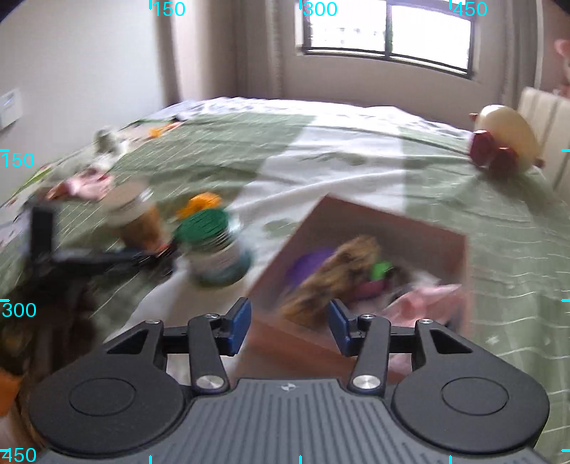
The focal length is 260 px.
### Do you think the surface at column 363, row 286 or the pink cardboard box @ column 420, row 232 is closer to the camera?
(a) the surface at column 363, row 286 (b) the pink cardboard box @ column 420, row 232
(a) the surface at column 363, row 286

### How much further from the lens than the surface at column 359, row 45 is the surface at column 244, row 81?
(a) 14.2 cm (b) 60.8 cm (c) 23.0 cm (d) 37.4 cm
(d) 37.4 cm

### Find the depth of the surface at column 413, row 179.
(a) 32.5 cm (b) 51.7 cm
(b) 51.7 cm

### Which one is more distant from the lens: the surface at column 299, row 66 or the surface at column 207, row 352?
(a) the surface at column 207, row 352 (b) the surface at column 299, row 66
(b) the surface at column 299, row 66

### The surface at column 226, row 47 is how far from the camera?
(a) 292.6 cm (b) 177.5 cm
(b) 177.5 cm

